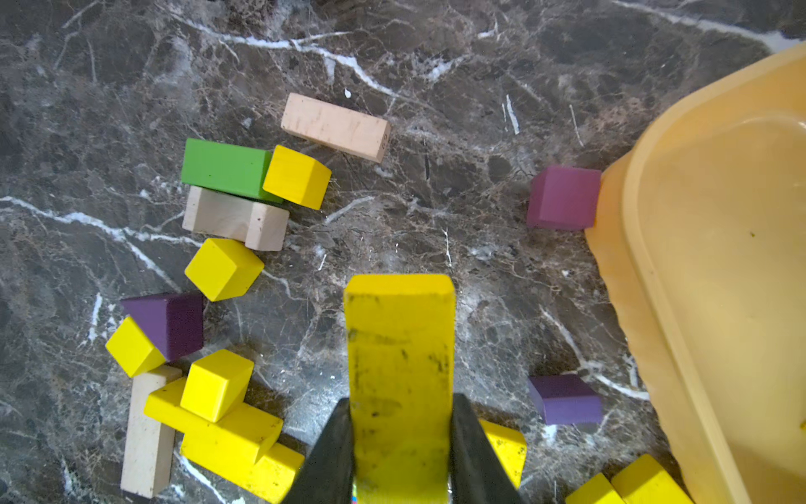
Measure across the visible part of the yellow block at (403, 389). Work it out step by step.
Real size ≈ 2.8 cm
Edges: (350, 389), (452, 389)
Apparent size = 452 − 350 = 102 px
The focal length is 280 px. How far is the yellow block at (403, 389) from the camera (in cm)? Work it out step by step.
Depth = focal length × real size / apparent size = 280 × 2.8 / 102 = 7.7 cm
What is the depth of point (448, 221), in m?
0.200
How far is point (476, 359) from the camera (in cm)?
19.6
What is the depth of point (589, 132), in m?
0.187
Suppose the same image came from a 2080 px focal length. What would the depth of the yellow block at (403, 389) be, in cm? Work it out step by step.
Depth = focal length × real size / apparent size = 2080 × 2.8 / 102 = 57.1 cm
